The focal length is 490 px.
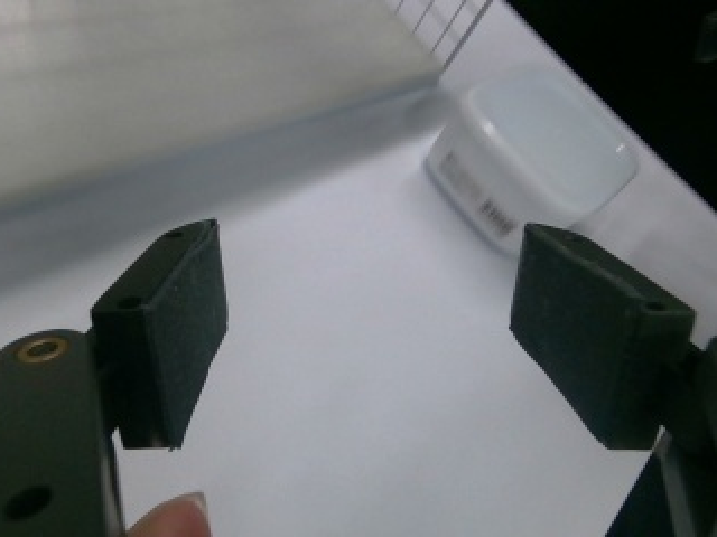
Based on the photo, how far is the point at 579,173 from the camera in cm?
31.3

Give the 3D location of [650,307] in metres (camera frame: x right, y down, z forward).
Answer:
(0.045, 0.006, 0.077)

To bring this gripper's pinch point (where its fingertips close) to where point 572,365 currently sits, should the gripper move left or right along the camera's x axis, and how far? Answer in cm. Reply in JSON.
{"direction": "right", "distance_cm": 4.0}

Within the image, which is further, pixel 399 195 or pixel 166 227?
pixel 399 195

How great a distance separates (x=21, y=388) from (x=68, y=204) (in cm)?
20.7

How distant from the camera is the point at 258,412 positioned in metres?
0.23

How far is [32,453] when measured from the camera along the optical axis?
5.3cm

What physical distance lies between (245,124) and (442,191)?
14.8 centimetres

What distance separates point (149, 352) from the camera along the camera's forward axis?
73mm

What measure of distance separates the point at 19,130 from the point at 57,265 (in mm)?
71

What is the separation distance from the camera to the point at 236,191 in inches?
11.12

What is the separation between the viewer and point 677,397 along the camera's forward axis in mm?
76

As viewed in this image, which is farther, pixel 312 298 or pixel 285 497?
pixel 312 298

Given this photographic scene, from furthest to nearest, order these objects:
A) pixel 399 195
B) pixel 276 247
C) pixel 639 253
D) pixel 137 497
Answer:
pixel 639 253
pixel 399 195
pixel 276 247
pixel 137 497

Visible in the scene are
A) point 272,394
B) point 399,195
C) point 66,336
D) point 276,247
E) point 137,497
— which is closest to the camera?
point 66,336

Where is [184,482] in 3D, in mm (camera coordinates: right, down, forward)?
(-73, 89, 199)

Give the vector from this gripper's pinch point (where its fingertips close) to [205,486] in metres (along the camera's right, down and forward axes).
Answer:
(-0.065, 0.097, 0.094)

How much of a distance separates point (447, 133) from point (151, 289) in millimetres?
283

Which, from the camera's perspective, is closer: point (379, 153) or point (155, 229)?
point (155, 229)

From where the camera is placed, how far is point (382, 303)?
286mm

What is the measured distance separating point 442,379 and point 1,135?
0.847 ft

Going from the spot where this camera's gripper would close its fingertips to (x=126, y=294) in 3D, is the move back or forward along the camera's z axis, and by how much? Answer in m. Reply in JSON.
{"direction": "back", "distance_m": 0.033}

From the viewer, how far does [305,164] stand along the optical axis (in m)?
0.32

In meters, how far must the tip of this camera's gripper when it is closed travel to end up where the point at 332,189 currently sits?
0.21

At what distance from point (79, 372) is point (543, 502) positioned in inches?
10.51

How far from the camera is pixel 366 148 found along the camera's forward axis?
1.136ft

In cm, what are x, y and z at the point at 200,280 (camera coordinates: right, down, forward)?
(-3.1, 0.2, 9.3)
